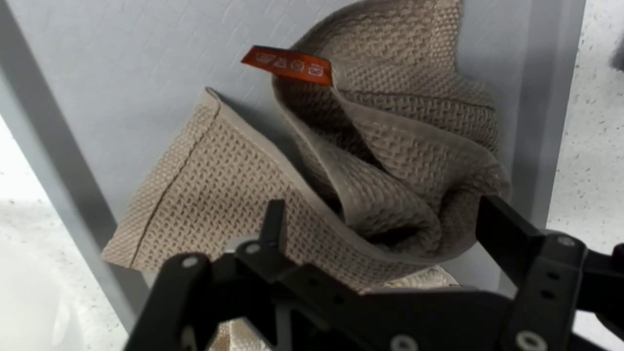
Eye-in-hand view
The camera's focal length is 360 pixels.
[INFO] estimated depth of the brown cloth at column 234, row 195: 0.19 m
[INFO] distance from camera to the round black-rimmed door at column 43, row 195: not in this picture
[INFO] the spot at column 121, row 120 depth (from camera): 0.20 m
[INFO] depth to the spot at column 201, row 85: 0.20 m
